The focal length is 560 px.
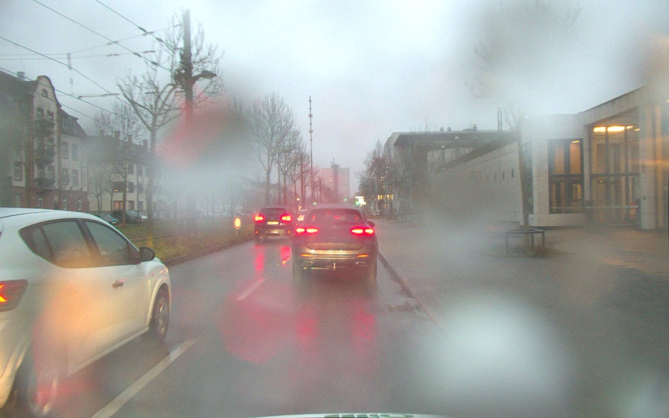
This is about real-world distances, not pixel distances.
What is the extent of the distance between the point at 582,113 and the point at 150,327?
1073 inches

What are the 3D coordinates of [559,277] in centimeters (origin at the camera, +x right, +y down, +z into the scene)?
(432, 135, 1108)

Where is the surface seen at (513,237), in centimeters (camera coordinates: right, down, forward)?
(541, 95, 1757)

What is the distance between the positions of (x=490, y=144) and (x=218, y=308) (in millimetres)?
43183

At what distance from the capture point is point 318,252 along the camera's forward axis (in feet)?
37.3

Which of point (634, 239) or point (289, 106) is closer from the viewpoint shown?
point (634, 239)

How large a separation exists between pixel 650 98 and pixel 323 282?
57.7 ft

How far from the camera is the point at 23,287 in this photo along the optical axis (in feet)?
11.9

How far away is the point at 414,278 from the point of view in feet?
39.2

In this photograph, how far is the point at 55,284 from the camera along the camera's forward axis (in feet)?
13.2

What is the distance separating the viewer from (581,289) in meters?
9.47

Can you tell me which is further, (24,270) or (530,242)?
(530,242)

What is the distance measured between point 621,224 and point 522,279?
65.1ft

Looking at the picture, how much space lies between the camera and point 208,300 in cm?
957

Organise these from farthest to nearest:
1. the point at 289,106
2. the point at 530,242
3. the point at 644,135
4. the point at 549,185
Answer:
1. the point at 289,106
2. the point at 549,185
3. the point at 644,135
4. the point at 530,242

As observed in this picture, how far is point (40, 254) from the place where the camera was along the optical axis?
151 inches

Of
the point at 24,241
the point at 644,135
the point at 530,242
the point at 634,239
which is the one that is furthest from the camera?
the point at 644,135

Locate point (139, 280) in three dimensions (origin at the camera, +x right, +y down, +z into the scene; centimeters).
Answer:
(-202, 72, 566)

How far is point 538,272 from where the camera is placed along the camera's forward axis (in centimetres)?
1215

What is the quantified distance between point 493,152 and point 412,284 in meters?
37.0

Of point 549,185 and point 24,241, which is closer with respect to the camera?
point 24,241

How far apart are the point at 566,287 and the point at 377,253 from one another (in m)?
3.58

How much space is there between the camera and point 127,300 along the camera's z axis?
535 centimetres
